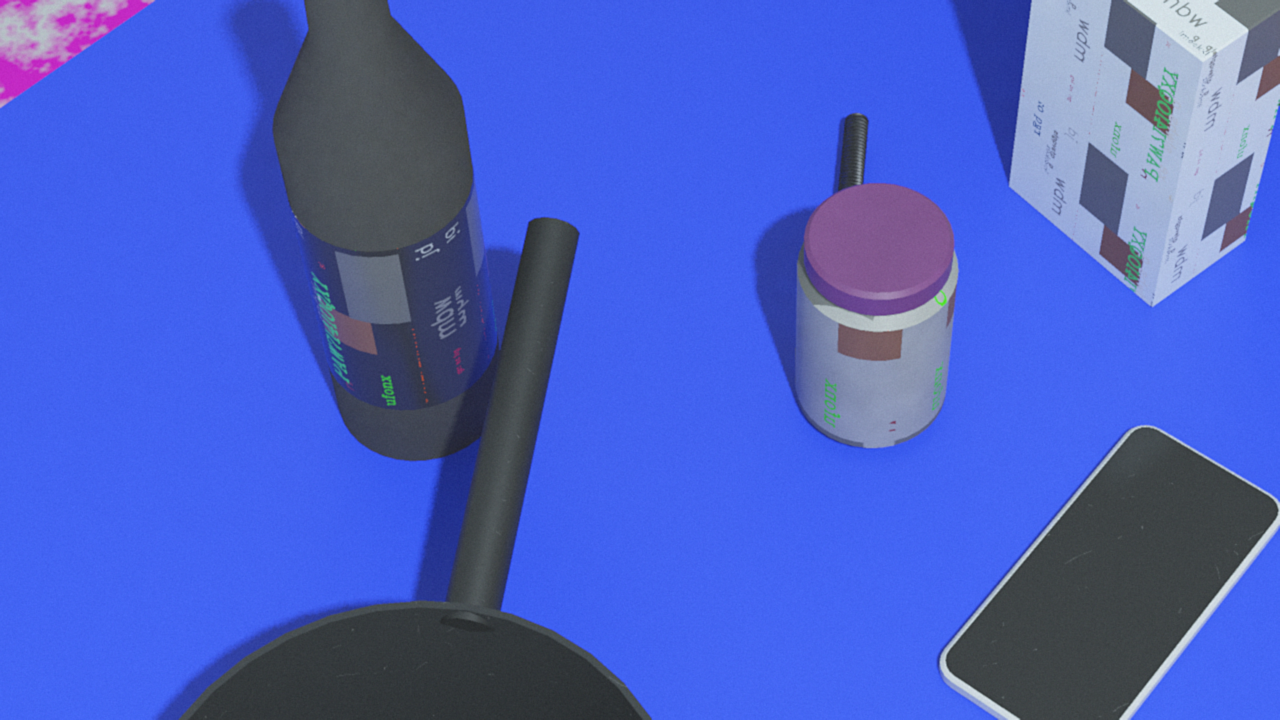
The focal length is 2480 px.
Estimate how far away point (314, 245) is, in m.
0.998
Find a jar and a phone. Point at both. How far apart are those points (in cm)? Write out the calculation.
Jar: at (874, 314), depth ~ 101.9 cm
Phone: at (1113, 586), depth ~ 104.5 cm
Difference in the image plane ~ 15.4 cm
Depth difference = 104.5 - 101.9 = 2.6 cm
Total distance = sqrt(difference in the image plane**2 + depth difference**2) = sqrt(15.4**2 + 2.6**2) = 15.6 cm
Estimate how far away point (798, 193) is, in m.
1.188
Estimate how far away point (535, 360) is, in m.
0.972
